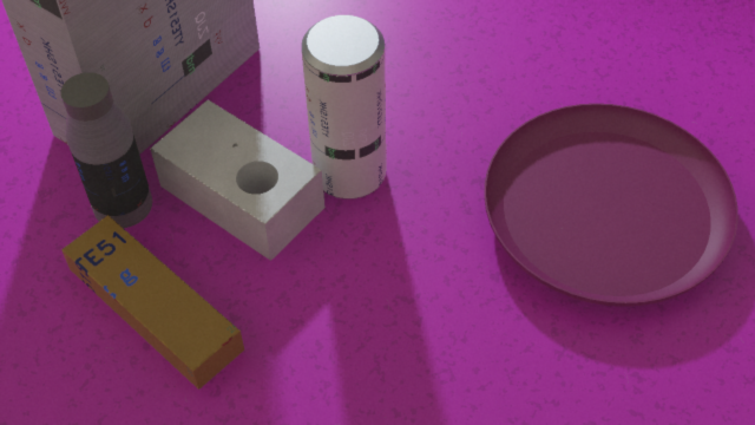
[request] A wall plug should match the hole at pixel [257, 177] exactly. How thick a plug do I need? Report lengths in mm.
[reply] 29
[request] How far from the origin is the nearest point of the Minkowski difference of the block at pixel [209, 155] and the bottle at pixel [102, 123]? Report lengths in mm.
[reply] 9
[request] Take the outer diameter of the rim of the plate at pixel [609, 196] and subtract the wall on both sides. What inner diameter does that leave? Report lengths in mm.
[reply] 171
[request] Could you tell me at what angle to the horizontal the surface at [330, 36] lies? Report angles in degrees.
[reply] 0
